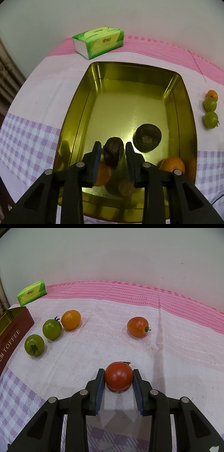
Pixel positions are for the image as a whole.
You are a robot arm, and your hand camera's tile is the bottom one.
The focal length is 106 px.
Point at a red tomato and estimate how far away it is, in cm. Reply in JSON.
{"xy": [119, 376], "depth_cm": 9.9}
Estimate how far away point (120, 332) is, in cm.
17.5
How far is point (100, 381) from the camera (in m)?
0.10
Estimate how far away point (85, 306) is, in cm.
23.2
